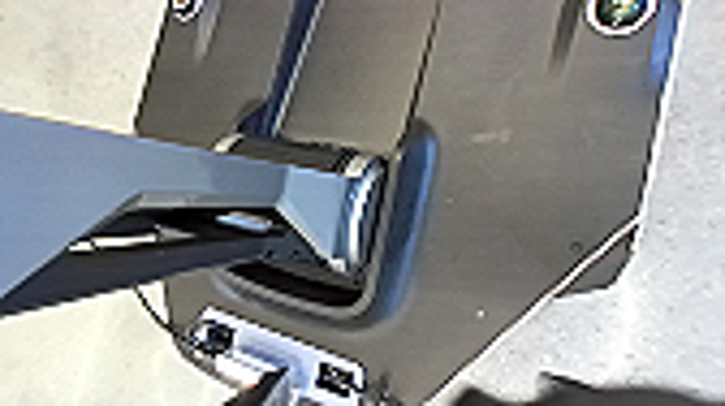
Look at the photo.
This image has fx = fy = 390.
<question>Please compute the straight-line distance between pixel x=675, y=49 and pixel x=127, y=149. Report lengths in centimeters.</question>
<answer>44.1 centimeters</answer>
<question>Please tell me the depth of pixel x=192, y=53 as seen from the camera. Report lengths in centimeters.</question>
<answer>55.1 centimeters</answer>
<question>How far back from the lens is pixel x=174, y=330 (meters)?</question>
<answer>0.516 meters</answer>
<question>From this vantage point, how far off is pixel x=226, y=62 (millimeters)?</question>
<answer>528 millimeters</answer>
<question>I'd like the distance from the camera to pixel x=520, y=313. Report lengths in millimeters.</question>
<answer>361 millimeters</answer>
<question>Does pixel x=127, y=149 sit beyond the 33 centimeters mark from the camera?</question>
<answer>no</answer>
